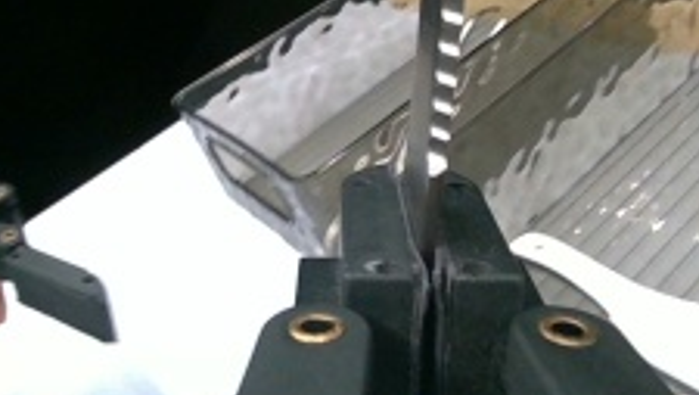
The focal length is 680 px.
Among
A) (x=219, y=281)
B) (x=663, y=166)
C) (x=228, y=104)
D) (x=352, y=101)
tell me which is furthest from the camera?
(x=352, y=101)

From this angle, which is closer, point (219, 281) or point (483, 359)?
point (483, 359)

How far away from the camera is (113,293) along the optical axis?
412 millimetres

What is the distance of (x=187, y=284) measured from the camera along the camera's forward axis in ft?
1.29

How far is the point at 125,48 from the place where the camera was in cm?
103.5

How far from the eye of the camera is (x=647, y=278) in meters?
0.29

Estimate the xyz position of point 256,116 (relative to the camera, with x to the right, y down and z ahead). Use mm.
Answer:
(-62, -54, 447)

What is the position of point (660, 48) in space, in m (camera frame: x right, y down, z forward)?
(0.162, -0.078, 0.351)

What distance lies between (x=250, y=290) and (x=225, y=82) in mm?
137

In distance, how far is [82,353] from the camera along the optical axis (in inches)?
14.97

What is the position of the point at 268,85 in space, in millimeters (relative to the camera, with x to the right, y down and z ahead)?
(-54, -75, 446)

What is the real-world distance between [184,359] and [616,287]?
8.31 inches

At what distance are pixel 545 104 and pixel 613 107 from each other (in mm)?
58

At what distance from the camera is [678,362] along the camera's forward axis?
23.8 cm

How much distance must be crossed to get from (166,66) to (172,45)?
0.120ft

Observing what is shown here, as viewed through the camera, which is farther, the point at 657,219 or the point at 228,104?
the point at 228,104

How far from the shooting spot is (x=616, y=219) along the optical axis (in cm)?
31.7

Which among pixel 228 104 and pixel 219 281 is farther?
pixel 228 104

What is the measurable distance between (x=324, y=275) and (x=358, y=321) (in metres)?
0.02

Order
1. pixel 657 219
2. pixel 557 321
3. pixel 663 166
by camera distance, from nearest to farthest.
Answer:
pixel 557 321 → pixel 657 219 → pixel 663 166

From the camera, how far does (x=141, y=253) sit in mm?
434

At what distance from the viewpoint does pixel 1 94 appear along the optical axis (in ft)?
3.12

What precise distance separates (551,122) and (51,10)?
0.86 metres
